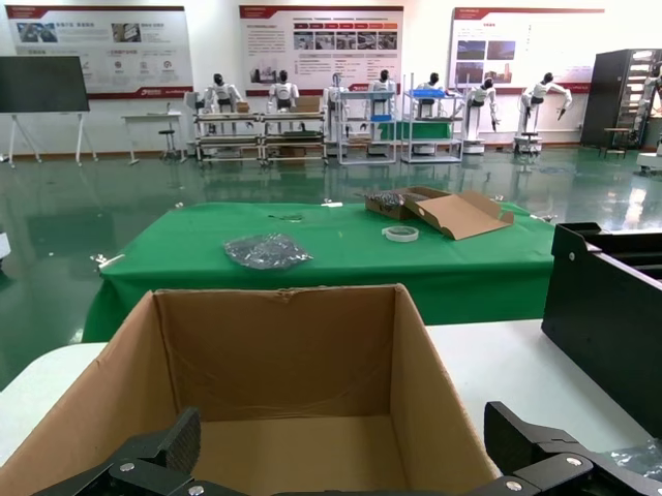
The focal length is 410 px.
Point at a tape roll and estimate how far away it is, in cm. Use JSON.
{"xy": [399, 234], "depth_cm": 109.6}
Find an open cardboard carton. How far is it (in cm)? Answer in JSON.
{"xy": [456, 212], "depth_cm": 117.9}
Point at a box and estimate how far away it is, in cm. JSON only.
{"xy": [279, 350], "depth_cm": 40.8}
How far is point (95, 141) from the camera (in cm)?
702.6
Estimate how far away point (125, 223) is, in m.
4.006
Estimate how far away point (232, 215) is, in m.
1.278
